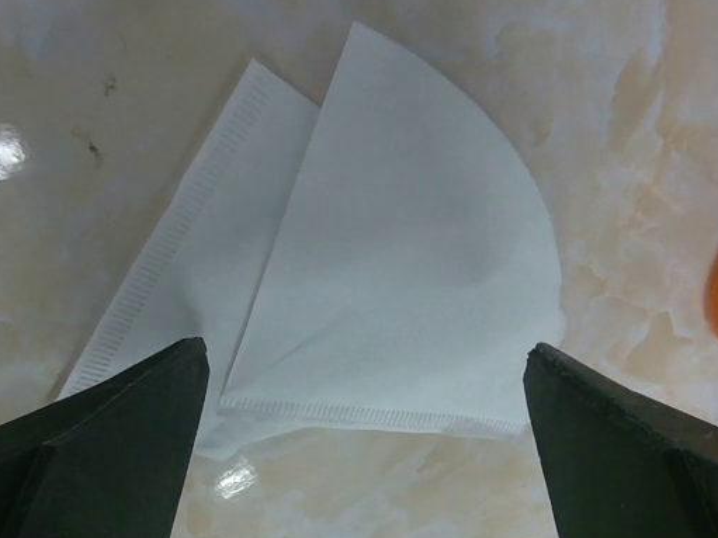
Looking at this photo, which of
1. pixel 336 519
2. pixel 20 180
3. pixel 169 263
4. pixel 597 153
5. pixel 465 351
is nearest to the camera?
pixel 20 180

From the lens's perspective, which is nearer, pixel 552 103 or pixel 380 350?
pixel 552 103

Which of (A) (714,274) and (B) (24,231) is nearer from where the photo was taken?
(B) (24,231)

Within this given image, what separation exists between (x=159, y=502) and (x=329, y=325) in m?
0.07

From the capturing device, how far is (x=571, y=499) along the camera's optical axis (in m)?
0.11

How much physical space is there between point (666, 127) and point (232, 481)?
18.4cm

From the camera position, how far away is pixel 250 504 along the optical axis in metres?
0.20

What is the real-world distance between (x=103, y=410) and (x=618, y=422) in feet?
0.29

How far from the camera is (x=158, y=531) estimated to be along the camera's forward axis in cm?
11.5

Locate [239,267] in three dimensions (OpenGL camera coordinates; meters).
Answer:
(-0.033, 0.000, -0.150)

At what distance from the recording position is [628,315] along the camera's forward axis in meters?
0.21

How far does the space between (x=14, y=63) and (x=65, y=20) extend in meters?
0.01

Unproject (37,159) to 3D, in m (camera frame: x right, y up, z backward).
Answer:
(-0.072, 0.024, -0.122)

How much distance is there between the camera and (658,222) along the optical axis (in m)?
0.19

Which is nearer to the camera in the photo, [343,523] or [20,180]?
[20,180]

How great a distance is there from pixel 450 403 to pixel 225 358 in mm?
86

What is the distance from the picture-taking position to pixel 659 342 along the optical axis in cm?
22.3

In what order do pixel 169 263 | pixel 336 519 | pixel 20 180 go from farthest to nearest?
pixel 336 519 > pixel 169 263 > pixel 20 180

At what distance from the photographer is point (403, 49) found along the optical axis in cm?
13.6

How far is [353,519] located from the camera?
0.22 metres

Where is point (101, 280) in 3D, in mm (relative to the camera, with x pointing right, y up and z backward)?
(-66, -3, -140)

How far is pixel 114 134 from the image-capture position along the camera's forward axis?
12.5cm

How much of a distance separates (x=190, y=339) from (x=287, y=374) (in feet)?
0.12
